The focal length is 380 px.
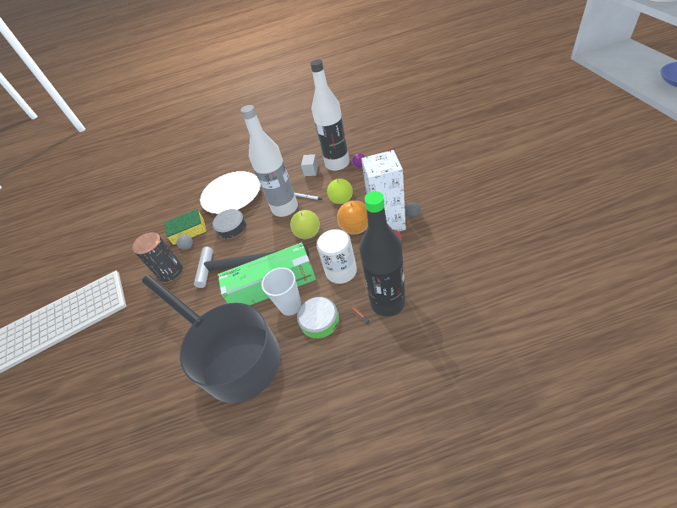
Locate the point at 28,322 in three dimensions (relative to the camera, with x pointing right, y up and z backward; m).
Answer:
(-0.761, -0.167, -0.938)

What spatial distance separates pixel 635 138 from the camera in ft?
3.31

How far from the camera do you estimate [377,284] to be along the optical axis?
71.4 centimetres

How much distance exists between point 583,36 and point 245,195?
119.5cm

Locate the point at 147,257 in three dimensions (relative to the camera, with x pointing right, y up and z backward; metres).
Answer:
(-0.443, -0.009, -0.888)

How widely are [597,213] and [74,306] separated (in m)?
1.27

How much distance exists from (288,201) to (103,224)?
0.60 meters

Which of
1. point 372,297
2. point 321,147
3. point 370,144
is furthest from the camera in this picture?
point 370,144

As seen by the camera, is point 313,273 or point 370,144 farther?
point 370,144

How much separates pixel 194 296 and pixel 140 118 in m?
1.03

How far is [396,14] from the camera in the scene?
179.3 centimetres

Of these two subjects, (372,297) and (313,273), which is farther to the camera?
(313,273)

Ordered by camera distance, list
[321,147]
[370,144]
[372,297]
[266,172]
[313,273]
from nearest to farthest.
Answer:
[372,297] < [313,273] < [266,172] < [321,147] < [370,144]

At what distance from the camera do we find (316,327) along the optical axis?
773 mm

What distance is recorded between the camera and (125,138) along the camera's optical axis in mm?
1480

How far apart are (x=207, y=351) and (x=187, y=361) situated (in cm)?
7.8

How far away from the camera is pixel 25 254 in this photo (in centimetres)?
113.4

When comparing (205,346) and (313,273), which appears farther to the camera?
(313,273)

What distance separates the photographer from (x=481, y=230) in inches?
35.52

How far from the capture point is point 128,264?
1032mm

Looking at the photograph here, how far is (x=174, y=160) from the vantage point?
1.32 m

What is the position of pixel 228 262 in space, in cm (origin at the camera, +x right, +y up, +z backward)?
(-27.0, -2.2, -94.2)

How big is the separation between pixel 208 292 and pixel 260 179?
305mm
